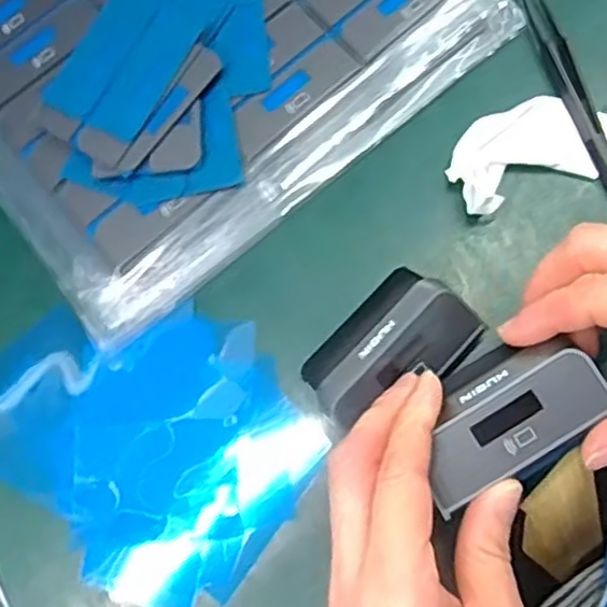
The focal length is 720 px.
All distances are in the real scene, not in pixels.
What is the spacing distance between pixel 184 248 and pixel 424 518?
0.540ft

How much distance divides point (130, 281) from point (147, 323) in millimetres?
21

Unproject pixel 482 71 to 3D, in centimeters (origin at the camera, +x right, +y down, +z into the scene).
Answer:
(9.2, -11.9, 35.3)

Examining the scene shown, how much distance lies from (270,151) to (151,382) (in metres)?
0.118

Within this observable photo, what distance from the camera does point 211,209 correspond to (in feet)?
1.105

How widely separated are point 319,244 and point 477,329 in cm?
8.5

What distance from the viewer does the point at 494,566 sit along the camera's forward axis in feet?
0.809

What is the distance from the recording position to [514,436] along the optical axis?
0.261 m

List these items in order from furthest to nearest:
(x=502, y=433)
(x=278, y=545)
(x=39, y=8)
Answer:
1. (x=39, y=8)
2. (x=278, y=545)
3. (x=502, y=433)

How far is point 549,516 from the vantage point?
580 mm

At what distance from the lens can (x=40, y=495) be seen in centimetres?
33.8

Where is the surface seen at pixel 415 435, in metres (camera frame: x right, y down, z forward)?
(0.039, 0.044, 0.253)

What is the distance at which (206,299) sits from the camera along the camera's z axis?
1.118 ft

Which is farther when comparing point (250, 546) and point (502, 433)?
point (250, 546)

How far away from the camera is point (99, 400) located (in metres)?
0.341

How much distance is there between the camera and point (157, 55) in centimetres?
34.3

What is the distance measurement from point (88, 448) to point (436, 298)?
167 mm

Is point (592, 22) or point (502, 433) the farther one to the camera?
point (592, 22)

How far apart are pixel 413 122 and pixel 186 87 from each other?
112 mm

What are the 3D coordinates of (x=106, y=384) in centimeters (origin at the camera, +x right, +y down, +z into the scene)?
(-8.7, 3.4, 34.1)

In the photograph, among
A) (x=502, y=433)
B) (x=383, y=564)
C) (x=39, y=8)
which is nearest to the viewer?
(x=383, y=564)

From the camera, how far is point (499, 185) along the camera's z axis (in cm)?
33.6
